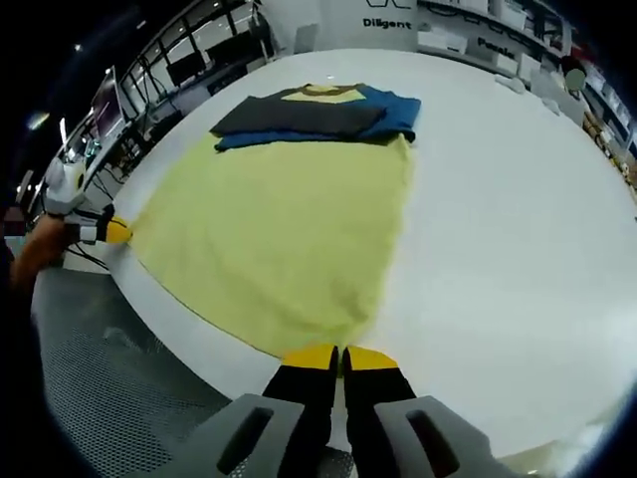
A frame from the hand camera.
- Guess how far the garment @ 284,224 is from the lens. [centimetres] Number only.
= 17.4
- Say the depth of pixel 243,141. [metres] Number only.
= 0.253
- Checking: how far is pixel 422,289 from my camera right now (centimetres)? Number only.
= 13.2
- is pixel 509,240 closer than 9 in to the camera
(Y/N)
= Y
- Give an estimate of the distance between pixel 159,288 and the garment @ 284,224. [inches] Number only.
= 6.1
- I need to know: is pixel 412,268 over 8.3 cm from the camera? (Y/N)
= Y
